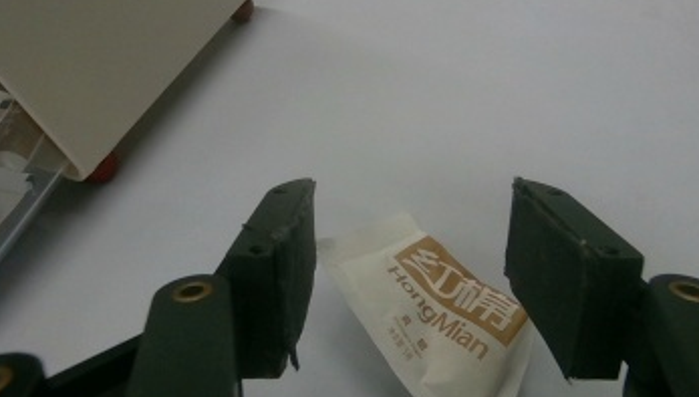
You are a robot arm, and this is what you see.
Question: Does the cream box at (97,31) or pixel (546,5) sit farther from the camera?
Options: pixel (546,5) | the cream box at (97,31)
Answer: pixel (546,5)

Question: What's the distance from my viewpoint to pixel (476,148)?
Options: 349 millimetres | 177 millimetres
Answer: 177 millimetres

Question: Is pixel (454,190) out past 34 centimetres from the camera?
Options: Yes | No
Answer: No

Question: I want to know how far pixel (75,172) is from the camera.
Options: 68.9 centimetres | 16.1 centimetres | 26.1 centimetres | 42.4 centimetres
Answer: 16.1 centimetres

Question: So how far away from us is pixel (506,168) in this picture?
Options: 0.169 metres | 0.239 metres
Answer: 0.169 metres

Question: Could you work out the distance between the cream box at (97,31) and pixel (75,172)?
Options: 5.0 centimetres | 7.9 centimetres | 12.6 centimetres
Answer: 5.0 centimetres

